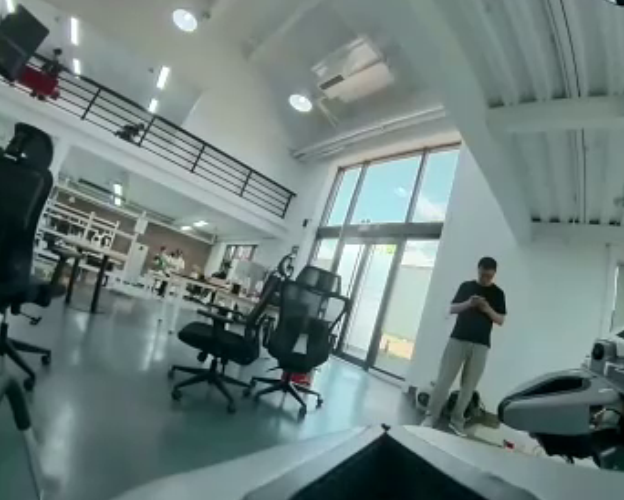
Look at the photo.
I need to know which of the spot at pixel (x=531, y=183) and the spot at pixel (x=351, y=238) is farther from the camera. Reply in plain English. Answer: That would be the spot at pixel (x=351, y=238).
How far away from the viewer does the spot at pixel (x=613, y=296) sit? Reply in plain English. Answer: Around 1.83 m.
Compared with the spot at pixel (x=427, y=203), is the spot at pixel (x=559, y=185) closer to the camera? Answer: yes
